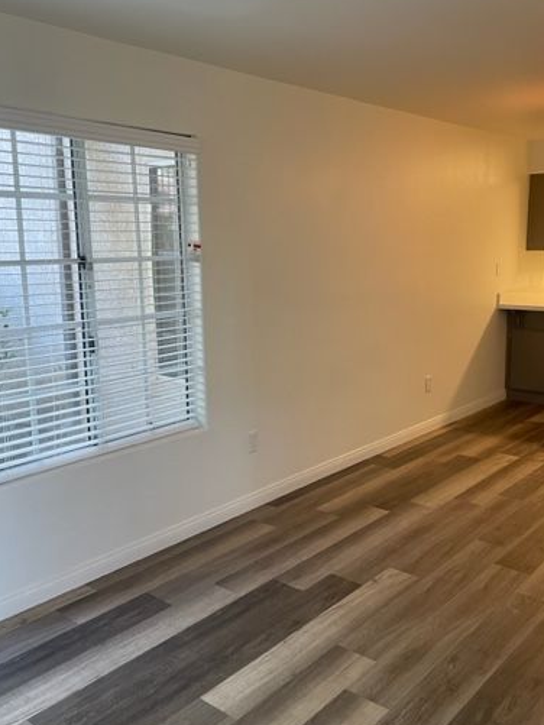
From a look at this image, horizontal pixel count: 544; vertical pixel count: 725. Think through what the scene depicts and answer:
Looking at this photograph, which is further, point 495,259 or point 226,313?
point 495,259

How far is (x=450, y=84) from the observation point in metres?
3.67

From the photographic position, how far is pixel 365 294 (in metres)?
4.43

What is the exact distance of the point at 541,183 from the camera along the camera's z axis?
5.98 meters

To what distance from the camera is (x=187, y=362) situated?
343cm

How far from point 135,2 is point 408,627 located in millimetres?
2516

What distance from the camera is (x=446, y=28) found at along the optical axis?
8.80 feet

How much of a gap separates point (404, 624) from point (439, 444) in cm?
241

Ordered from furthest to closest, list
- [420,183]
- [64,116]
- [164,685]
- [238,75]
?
[420,183] → [238,75] → [64,116] → [164,685]

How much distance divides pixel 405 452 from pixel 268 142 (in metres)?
2.35

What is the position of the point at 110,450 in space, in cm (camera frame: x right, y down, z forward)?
(-73, 40, 311)

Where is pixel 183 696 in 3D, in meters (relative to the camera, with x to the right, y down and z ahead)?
(-0.29, 1.10, 2.26)

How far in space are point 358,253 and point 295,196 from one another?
0.69 meters

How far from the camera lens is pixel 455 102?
4149mm

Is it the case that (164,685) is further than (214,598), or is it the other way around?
(214,598)

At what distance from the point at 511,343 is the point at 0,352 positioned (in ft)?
15.5

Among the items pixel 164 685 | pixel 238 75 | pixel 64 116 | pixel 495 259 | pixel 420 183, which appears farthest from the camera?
pixel 495 259

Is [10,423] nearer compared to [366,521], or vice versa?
[10,423]

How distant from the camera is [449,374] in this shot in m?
5.43

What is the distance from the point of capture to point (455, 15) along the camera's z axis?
253cm

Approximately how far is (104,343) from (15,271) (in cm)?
51

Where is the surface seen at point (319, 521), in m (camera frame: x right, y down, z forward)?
(0.25, 0.84, 3.61)

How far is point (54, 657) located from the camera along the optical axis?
2.52 meters
